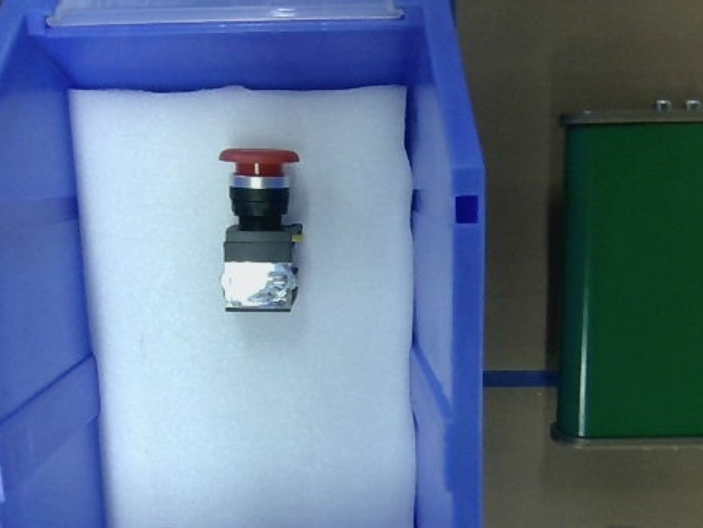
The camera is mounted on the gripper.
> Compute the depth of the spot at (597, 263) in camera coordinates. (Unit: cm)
33.0
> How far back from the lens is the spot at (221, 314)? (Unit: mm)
367
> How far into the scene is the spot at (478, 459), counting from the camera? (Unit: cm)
26.7
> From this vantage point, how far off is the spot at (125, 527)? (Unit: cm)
37.9
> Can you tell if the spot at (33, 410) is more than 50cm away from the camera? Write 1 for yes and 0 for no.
0
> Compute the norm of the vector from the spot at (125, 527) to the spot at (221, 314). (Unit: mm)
133
